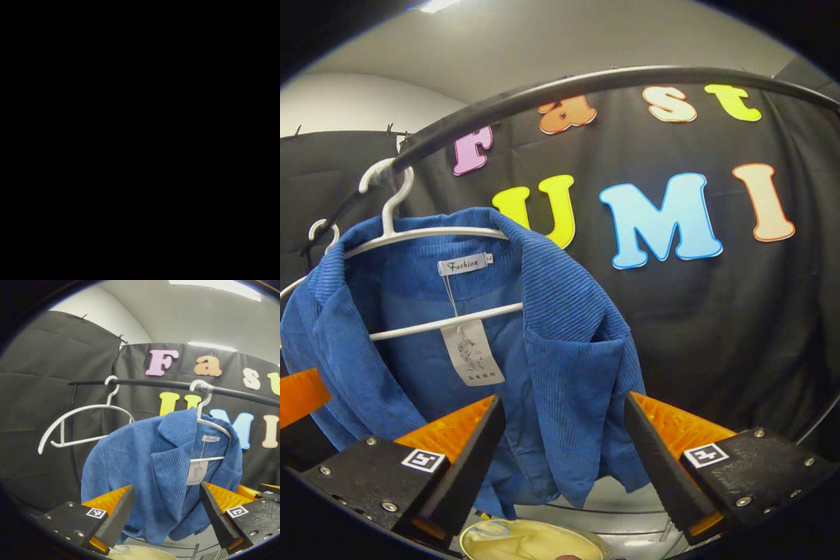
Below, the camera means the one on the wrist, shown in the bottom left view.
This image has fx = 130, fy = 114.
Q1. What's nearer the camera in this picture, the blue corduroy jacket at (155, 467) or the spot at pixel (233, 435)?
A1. blue corduroy jacket at (155, 467)

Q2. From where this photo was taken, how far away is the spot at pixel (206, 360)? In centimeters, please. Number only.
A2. 91.5

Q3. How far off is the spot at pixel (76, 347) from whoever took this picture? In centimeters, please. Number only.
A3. 84.6

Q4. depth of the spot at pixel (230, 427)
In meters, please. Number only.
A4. 0.263

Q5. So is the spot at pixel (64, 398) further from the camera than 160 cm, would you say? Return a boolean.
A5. false

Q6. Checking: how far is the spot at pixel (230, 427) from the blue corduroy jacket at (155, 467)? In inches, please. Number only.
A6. 9.1

